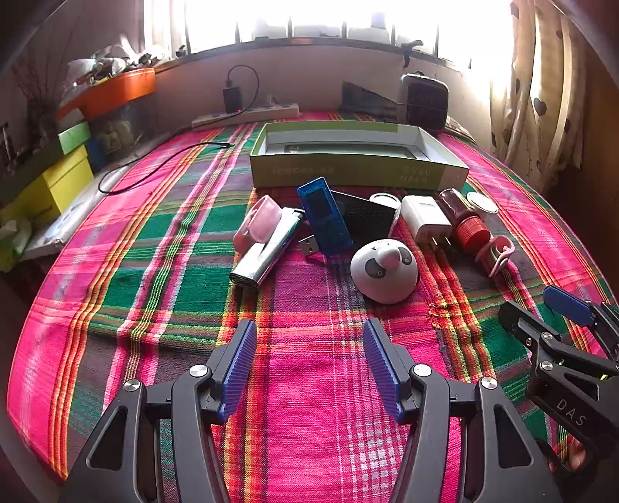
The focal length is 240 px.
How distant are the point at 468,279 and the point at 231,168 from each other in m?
0.280

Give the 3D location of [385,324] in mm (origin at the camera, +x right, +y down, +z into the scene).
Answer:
(43, 34, 127)

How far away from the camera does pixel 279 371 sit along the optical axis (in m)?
0.110

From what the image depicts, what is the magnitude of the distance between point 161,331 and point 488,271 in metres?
0.235

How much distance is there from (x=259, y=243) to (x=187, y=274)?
5.7cm

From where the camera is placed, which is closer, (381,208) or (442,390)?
(442,390)

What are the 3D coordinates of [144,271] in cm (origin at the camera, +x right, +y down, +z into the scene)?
(-13.0, 0.7, 15.6)

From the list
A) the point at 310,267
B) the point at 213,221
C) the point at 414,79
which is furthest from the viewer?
the point at 414,79

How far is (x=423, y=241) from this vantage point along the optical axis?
173 millimetres

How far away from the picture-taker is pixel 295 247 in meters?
0.171

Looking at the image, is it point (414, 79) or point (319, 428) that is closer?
point (319, 428)

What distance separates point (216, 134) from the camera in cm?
41.1

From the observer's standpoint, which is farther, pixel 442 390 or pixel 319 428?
pixel 319 428

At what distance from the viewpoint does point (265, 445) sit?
8.3 centimetres

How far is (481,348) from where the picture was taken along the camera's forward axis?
0.111 metres

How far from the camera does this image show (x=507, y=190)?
0.259m

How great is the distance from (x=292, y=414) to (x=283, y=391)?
0.013m

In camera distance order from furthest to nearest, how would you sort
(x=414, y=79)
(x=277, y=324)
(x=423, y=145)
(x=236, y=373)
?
1. (x=414, y=79)
2. (x=423, y=145)
3. (x=277, y=324)
4. (x=236, y=373)

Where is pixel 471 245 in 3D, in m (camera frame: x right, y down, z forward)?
(0.126, -0.013, 0.154)

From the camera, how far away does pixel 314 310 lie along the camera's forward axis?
0.136 metres

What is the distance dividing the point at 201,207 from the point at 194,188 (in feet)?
0.171

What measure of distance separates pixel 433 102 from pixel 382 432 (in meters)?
0.550

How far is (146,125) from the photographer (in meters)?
0.453
